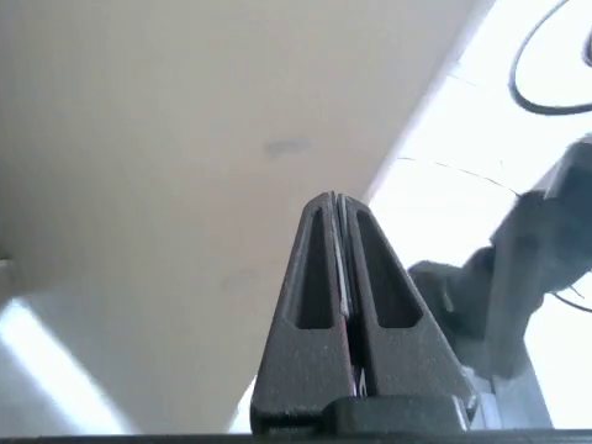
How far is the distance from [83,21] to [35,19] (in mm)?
50

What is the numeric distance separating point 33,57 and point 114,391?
58.3 cm

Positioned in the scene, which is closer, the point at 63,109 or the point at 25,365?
the point at 63,109

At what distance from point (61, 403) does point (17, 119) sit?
494 mm

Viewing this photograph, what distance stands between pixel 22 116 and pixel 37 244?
229 millimetres

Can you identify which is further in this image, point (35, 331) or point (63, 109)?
point (35, 331)

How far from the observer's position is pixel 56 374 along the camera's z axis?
0.714 meters

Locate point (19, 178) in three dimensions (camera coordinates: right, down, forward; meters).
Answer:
(-0.340, -0.054, 0.506)

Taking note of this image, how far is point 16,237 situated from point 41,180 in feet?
0.524

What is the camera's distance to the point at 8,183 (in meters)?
0.519

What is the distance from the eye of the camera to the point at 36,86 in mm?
404

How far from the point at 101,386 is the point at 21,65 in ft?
1.865

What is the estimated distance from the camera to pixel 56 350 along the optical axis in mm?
736

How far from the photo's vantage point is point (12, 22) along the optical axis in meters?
0.363

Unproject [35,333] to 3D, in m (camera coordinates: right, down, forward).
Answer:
(-0.472, 0.203, 0.741)

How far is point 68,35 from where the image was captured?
0.355 meters

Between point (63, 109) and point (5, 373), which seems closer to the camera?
point (63, 109)

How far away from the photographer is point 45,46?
370 millimetres

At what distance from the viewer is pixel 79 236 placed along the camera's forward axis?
54.2cm

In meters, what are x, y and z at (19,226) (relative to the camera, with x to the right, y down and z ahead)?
(-0.388, 0.006, 0.577)

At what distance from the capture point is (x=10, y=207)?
1.817ft
